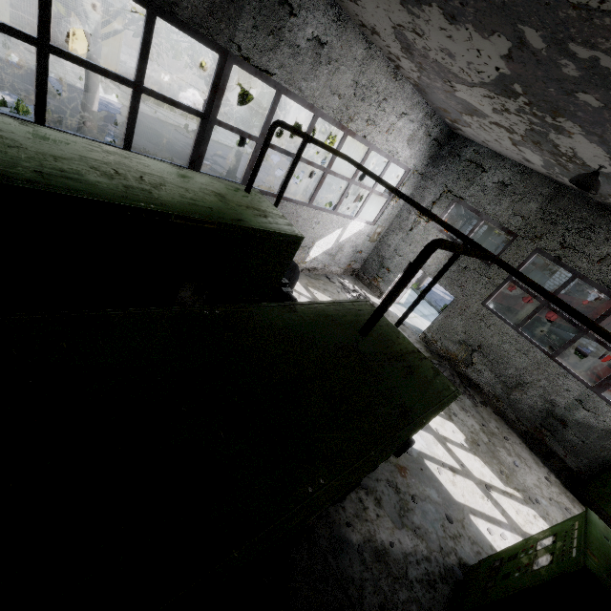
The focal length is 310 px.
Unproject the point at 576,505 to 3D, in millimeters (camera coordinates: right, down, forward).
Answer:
(7870, 5815, 8883)

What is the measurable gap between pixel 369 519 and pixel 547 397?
809cm

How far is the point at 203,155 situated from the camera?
6973 millimetres

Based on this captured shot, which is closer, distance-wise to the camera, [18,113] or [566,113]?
[566,113]

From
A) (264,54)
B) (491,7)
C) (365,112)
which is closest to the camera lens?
(491,7)

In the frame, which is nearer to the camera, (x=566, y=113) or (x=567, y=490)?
(x=566, y=113)

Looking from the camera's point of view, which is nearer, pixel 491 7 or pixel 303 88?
pixel 491 7

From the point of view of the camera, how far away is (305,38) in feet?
21.3

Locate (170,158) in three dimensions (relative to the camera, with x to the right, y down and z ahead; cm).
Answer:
(-687, -750, 1554)

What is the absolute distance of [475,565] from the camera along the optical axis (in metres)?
5.58

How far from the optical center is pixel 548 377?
9.88 m

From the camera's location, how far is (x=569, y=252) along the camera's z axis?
9414 millimetres

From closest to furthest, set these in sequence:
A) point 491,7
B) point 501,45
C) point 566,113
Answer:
1. point 491,7
2. point 501,45
3. point 566,113

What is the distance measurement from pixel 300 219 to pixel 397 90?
4.56 meters

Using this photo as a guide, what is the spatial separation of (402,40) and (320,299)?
7309mm

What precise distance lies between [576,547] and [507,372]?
7.55 m

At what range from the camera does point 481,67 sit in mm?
5312

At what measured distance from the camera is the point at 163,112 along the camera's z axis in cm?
2259

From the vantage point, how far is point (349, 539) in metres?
5.03

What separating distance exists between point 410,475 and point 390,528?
1428 mm

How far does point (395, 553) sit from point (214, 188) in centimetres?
730

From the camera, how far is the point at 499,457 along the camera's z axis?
29.2ft

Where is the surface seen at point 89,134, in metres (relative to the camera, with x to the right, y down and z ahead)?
(-7.24, -5.74, 10.23)
